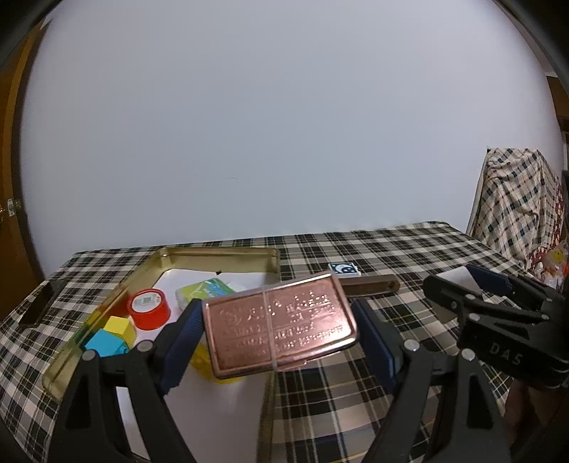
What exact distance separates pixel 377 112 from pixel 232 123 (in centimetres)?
34.0

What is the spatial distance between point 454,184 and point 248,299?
74.9cm

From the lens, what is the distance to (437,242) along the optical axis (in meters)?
0.434

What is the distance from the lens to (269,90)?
14.87 inches

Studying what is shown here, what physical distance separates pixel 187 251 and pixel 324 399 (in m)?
0.286

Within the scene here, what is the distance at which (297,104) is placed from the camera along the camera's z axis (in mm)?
397

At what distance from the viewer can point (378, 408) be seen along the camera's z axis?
131 mm

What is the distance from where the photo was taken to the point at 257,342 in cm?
9.4

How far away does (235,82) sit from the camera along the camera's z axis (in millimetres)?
362

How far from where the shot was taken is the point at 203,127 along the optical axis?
0.396m

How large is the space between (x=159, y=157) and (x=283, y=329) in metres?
0.469

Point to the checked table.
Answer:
[409, 249]

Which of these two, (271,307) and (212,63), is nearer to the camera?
(271,307)

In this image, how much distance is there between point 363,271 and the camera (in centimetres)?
34.4

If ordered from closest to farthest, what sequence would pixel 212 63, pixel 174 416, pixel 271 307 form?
pixel 271 307
pixel 174 416
pixel 212 63

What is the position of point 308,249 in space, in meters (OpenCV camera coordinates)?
(0.061, 0.011, 0.439)

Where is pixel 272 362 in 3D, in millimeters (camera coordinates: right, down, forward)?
(-3, 54, 89)

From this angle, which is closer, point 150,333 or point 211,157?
point 150,333
